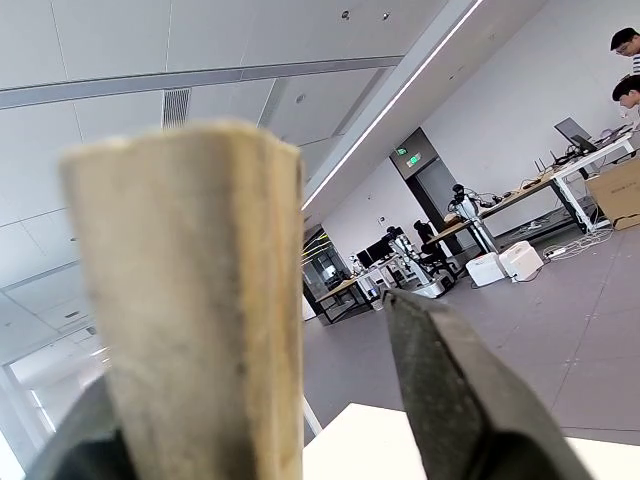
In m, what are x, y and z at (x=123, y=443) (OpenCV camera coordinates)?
(-0.032, 0.030, 0.051)

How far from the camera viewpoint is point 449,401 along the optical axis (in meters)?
0.06

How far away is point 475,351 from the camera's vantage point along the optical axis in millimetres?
63

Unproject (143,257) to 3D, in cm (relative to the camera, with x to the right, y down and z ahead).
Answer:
(-2.8, -0.1, 4.9)

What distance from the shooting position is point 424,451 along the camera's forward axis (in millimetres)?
74

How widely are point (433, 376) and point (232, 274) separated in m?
0.05

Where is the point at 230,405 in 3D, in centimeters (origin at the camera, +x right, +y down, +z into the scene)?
(-1.5, 2.4, 5.2)

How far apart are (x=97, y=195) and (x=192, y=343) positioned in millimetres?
28

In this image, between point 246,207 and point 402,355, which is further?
point 402,355

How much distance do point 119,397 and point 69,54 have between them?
243.4 cm

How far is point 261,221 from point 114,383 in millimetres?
38

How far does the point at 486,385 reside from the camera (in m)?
0.06

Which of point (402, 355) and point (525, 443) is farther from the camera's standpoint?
point (402, 355)

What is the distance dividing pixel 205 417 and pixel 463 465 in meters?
0.05

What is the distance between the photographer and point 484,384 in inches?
2.26

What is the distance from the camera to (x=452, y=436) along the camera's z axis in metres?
0.06

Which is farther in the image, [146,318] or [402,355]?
[402,355]

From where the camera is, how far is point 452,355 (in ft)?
0.20

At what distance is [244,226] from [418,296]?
5.4 cm

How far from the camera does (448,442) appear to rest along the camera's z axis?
0.208ft

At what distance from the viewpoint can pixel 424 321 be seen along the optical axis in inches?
2.78
